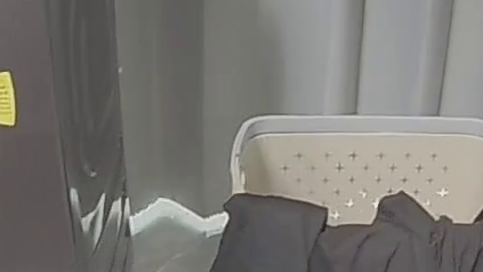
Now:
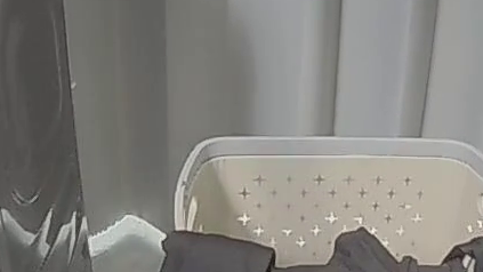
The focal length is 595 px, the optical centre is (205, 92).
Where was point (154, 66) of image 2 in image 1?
[191, 54]
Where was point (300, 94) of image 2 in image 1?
[327, 81]
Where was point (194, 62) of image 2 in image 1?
[228, 50]
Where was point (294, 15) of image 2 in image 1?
[322, 6]
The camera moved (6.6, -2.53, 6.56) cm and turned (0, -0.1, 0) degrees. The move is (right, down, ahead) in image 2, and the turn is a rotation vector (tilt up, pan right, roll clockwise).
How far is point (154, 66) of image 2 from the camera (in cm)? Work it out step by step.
Same point in image 1: (191, 54)
Lens distortion: small
Corrected for the turn = (191, 54) rotated by (0, 0.1, 0) degrees = (192, 54)
Shift in x = 192 - 154 = 38 px
Pixels from centre = 192 - 205 = -13 px
Depth = (focal length * move right - pixels from centre * move ahead) / shift = (595 * 6.6 - (-13) * 6.56) / 38 = (3927 - (-85.28)) / 38 = 4012.28 / 38 = 105.6 cm
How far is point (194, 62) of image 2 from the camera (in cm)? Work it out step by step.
Same point in image 1: (228, 50)
Lens distortion: small
Corrected for the turn = (228, 50) rotated by (0, 0.1, 0) degrees = (229, 50)
Shift in x = 229 - 194 = 35 px
Pixels from centre = 229 - 205 = 24 px
Depth = (focal length * move right - pixels from centre * move ahead) / shift = (595 * 6.6 - 24 * 6.56) / 35 = (3927 - 157.44) / 35 = 3769.56 / 35 = 107.7 cm
